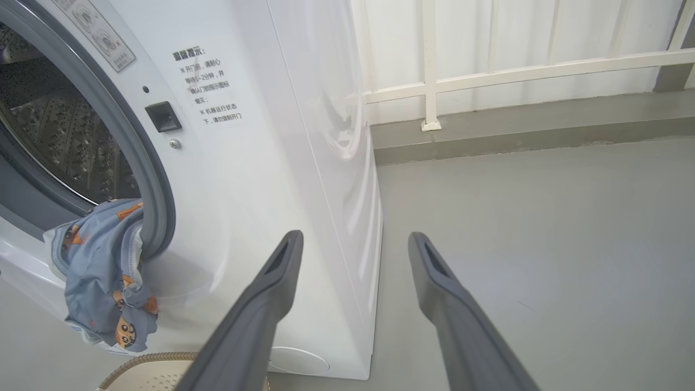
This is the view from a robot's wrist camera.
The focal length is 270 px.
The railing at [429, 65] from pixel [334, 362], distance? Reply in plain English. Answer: The real-world distance between the railing at [429, 65] and pixel [334, 362] is approximately 85.1cm.
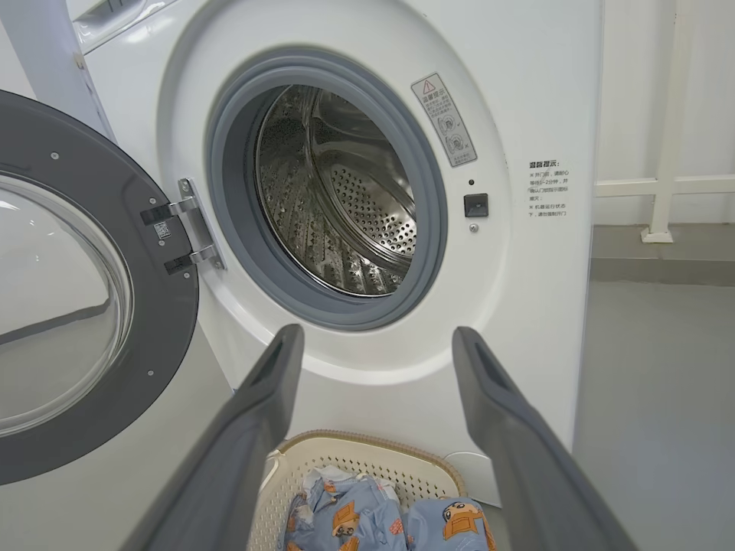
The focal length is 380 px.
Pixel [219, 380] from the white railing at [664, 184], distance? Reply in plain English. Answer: The real-world distance between pixel [219, 380] and the white railing at [664, 184] is approximately 121.2cm.
